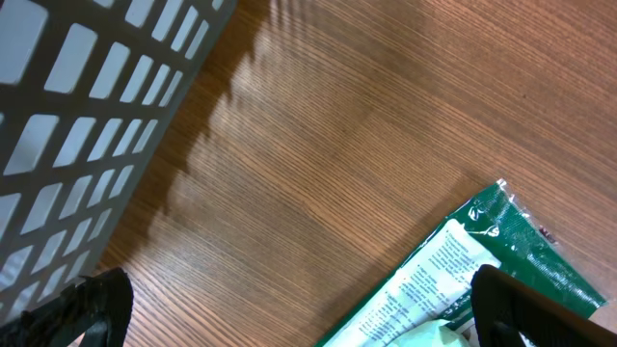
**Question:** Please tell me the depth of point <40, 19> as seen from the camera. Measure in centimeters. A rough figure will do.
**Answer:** ~10 cm

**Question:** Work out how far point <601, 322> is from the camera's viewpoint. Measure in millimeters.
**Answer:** ~253 mm

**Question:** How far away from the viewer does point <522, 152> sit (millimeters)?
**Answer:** ~247 mm

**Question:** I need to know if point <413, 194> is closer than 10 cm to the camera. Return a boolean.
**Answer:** false

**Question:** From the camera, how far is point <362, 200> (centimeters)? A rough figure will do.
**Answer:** ~26 cm

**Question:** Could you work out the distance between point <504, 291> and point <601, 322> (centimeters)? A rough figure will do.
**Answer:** ~28 cm

